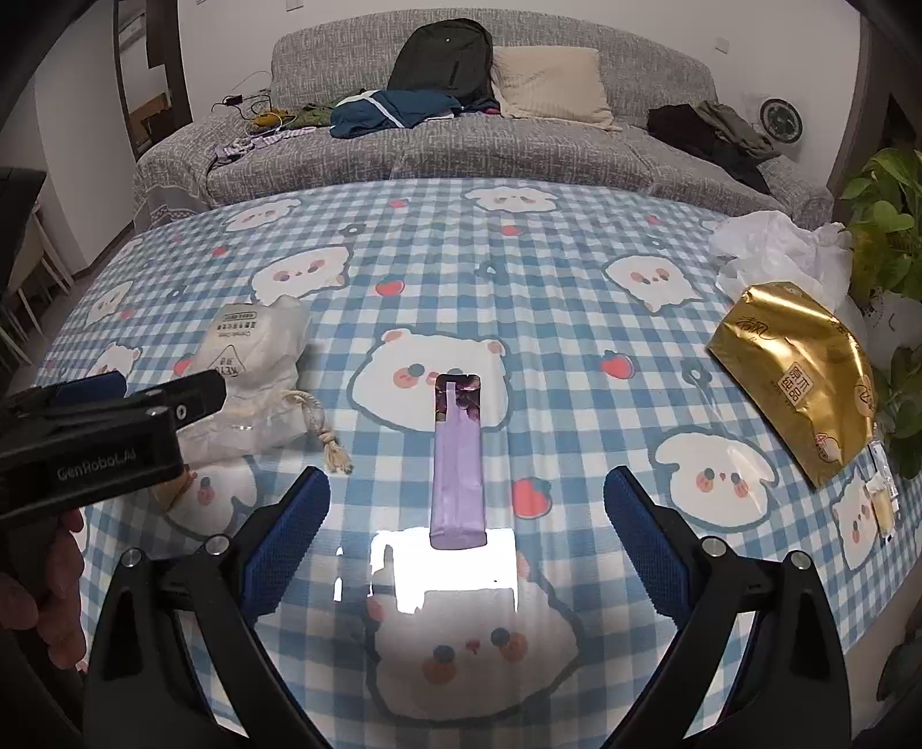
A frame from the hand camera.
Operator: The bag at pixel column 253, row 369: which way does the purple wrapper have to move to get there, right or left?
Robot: Left.
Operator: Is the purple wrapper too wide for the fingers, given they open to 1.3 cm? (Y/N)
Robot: Y.
